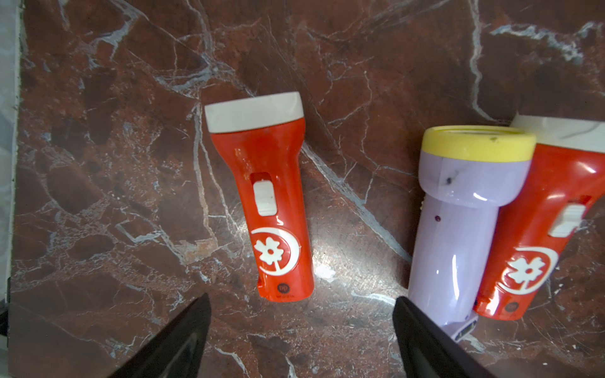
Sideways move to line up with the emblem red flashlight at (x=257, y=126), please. 0.7 inches left or so.
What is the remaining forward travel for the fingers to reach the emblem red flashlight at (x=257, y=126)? About 1.1 inches along the axis.
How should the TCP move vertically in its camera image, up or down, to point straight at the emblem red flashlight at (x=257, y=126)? Go up to aim at the emblem red flashlight at (x=257, y=126).
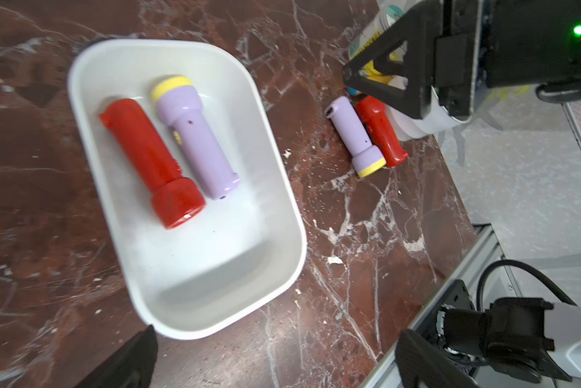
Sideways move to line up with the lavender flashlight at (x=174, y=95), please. 3.9 inches left or so.
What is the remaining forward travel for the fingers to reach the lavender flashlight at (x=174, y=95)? About 8.0 inches along the axis.
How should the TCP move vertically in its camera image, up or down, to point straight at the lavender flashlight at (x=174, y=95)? Go up to aim at the lavender flashlight at (x=174, y=95).
